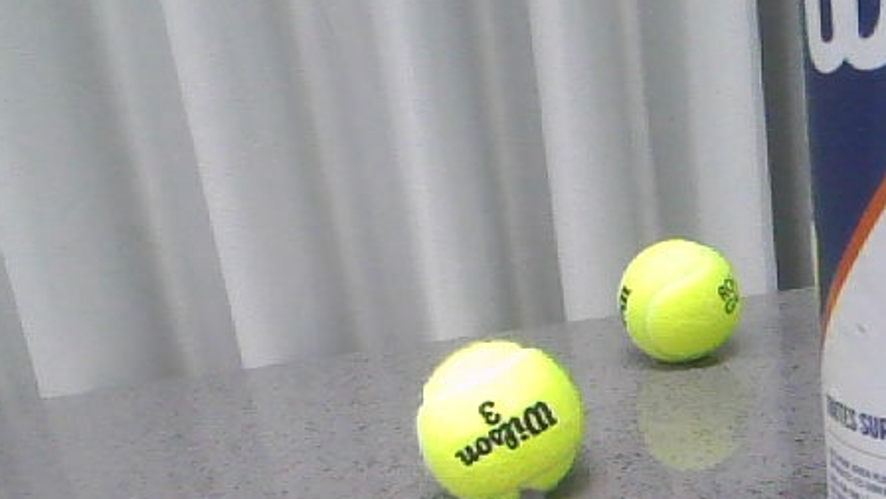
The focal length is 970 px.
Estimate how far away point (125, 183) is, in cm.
66.6
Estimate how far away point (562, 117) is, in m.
0.638
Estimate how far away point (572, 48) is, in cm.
62.4
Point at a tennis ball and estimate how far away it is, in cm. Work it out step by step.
Pixel: (503, 410)
Edges: (419, 406), (579, 441)
Size in the image = √((579 - 419)² + (441 - 406)²) = 164 px
Actual size ≈ 6.6 cm
Depth = focal length × actual size / size in the image = 970 × 6.6 / 164 = 39.0 cm
